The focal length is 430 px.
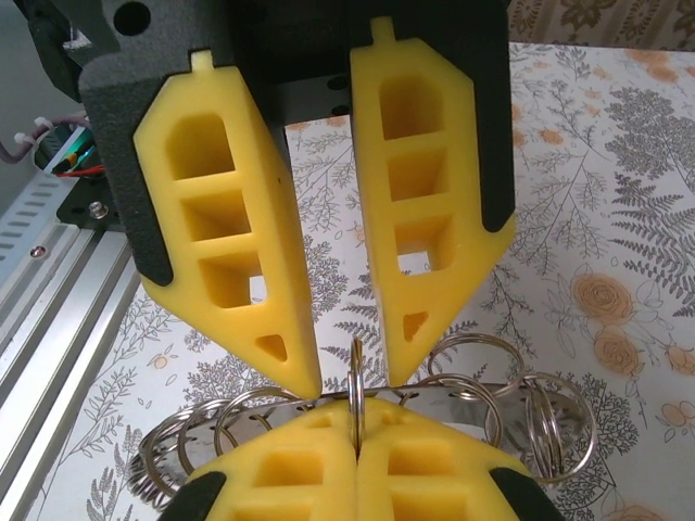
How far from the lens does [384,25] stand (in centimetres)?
6.9

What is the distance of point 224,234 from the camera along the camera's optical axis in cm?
8.9

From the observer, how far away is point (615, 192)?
0.349 metres

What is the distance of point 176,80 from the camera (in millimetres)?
70

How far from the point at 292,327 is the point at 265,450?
21 mm

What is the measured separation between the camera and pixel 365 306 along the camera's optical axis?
285 millimetres

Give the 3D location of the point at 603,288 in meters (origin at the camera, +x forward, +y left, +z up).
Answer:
(0.293, -0.176, -0.020)

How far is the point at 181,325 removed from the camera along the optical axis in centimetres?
27.7

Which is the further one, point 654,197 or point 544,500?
point 654,197

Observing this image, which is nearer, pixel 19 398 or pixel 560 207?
pixel 19 398

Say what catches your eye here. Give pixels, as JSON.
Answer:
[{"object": "keyring", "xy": [478, 403]}]

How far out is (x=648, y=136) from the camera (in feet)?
1.295

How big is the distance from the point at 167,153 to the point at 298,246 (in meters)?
0.036

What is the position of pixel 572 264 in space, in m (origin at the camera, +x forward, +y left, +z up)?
(0.306, -0.161, -0.003)

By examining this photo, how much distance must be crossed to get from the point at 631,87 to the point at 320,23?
0.487m

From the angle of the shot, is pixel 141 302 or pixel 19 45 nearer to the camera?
pixel 141 302

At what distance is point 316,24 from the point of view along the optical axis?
0.087 m

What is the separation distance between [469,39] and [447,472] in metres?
0.072
